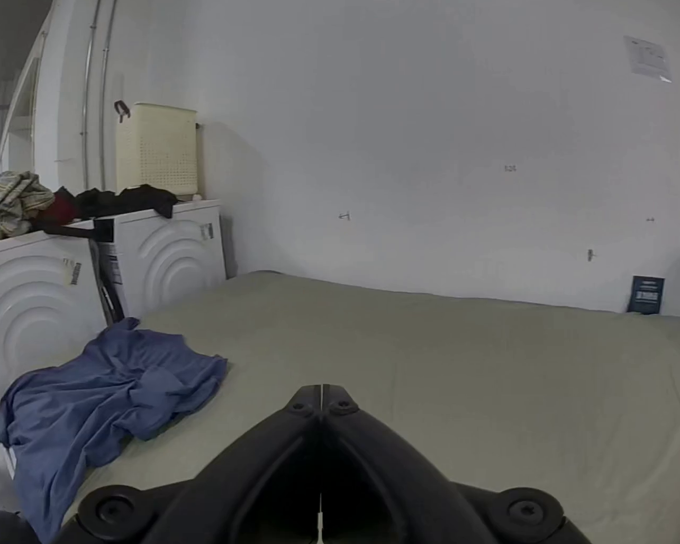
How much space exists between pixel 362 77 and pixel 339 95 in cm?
12.1

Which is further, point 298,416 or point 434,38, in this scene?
point 434,38

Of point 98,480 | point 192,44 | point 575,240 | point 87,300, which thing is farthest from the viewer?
point 192,44

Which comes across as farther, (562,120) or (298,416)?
(562,120)

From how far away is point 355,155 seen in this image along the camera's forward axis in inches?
44.70

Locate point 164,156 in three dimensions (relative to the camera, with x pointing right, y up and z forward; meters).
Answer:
(-0.830, 0.547, 1.195)

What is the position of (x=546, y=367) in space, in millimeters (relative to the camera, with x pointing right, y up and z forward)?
(472, -219, 561)

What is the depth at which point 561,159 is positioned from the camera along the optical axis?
82.5 centimetres

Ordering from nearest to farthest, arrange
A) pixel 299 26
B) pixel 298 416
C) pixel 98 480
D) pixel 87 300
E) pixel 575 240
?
pixel 298 416, pixel 98 480, pixel 87 300, pixel 575 240, pixel 299 26

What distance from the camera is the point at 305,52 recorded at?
1089mm

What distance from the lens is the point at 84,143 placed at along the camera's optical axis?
125.2 cm

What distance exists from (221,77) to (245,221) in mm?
806

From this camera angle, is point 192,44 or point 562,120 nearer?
point 562,120

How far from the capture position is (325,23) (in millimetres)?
1014

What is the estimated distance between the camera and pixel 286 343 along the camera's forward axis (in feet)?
2.40

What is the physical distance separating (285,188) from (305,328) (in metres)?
0.75

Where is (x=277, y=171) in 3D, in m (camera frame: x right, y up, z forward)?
(-0.282, 0.459, 1.298)

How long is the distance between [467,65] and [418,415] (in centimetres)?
112.0

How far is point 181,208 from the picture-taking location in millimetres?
1120

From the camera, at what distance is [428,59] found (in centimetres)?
91.3

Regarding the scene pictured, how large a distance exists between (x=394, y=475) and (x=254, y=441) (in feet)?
0.13

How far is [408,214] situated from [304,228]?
469mm

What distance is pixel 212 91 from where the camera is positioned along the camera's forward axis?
1.34 metres
